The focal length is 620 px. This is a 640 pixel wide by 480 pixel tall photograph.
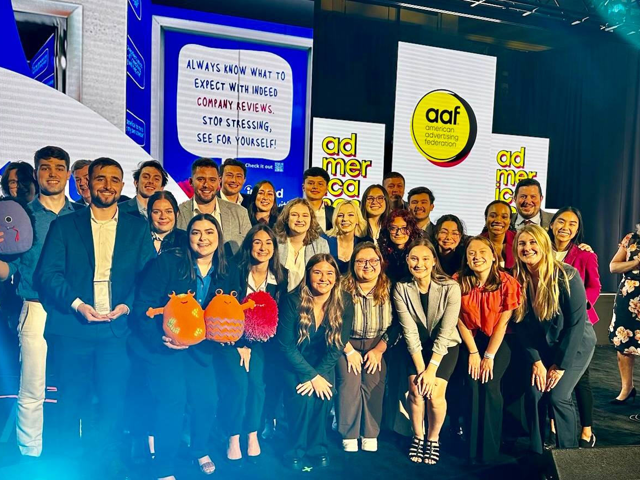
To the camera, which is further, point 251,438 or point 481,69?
point 481,69

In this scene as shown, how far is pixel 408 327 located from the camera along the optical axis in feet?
11.7

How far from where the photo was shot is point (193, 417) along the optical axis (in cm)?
326

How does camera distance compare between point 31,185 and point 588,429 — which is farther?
point 588,429

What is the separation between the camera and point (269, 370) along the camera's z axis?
346 cm

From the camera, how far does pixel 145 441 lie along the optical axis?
324 centimetres

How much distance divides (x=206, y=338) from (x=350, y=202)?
1176 mm

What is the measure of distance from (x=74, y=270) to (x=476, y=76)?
11.7ft

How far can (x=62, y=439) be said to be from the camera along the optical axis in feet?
10.5

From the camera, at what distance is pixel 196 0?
422 centimetres

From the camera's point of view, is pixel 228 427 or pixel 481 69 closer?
pixel 228 427

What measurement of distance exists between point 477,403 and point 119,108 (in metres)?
2.68

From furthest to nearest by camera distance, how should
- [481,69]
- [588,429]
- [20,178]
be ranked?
[481,69] → [588,429] → [20,178]

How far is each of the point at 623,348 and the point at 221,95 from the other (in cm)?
347

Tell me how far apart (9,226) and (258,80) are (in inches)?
73.1

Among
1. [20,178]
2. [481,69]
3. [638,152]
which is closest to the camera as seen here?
[20,178]

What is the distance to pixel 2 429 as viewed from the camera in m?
3.48

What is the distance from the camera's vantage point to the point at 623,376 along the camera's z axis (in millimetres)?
4919

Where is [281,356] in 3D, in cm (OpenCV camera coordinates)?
(-21, 64, 342)

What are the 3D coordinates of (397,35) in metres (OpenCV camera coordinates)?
(0.73, -1.93, 5.90)

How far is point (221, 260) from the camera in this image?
3.39 m

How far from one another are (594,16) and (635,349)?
2.87 m

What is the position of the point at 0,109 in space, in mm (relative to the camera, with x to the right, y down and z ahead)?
(-1677, -683, 3222)
